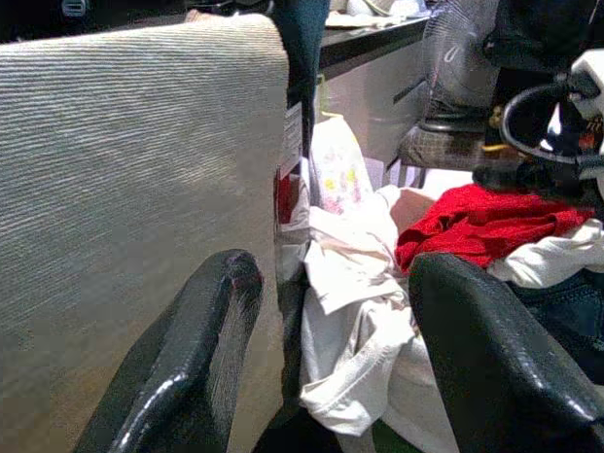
By my estimate, the point at <360, 419> is 38.2 cm from the camera.
The distance between the lens and the point at <189, 405> is 5.8 cm.
Between the point at <120, 257> and the point at <99, 54>, the one lying at greater depth is the point at <120, 257>.
Out of the point at <457, 281> and the point at <281, 166>, closest to the camera is the point at <457, 281>.
The range from the camera to the point at <43, 435> is 16.0 cm.
The distance separating the point at <360, 419> and the point at <99, 54> is roughly 37.0 cm.
